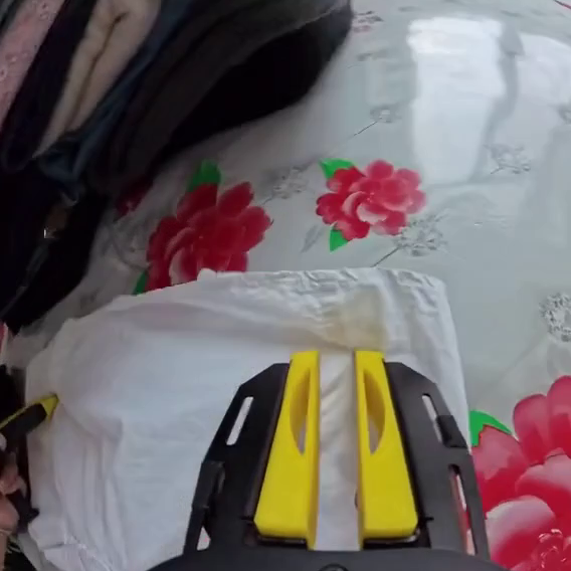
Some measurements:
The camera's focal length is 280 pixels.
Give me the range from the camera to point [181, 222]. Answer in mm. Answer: 279 millimeters
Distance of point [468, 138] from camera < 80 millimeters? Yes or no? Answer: No
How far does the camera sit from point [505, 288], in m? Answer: 0.139 meters
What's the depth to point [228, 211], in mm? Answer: 254 millimeters
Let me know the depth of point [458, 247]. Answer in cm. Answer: 16.1 centimeters
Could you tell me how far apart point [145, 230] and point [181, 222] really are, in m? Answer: 0.061 meters
